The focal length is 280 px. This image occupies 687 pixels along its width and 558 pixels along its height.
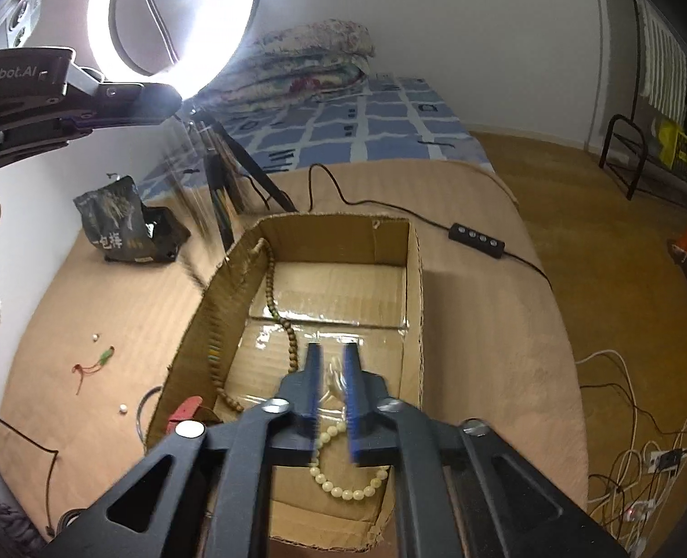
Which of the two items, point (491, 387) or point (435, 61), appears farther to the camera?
point (435, 61)

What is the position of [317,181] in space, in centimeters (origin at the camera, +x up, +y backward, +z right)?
(16.2, -44.0, -4.2)

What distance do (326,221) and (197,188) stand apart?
0.415 metres

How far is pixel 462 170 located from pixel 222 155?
37.0 centimetres

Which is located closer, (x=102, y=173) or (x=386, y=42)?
(x=102, y=173)

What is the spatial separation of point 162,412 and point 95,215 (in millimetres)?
404

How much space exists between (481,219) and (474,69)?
1318 mm

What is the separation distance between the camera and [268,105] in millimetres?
890

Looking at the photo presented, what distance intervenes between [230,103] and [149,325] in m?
0.961

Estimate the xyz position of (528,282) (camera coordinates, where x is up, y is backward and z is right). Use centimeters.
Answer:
(-0.4, -26.0, 20.5)

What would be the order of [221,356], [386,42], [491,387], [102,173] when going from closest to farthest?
1. [491,387]
2. [221,356]
3. [102,173]
4. [386,42]

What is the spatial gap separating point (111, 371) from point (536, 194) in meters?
1.318

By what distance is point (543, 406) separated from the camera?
6.92 inches

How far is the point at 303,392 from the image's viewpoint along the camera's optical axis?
8.6 centimetres

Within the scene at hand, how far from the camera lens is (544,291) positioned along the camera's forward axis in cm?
25.1

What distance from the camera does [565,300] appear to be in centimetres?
57.8

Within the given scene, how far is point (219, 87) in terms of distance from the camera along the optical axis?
0.807 m

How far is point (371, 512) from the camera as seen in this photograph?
0.142 meters

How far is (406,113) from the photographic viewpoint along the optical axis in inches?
27.16

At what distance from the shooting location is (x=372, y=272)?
0.286m

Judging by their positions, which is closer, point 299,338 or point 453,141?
point 299,338

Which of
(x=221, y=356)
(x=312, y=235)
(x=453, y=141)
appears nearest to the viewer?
(x=221, y=356)

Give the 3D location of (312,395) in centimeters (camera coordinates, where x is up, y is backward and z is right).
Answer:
(-3.8, -8.4, -1.0)
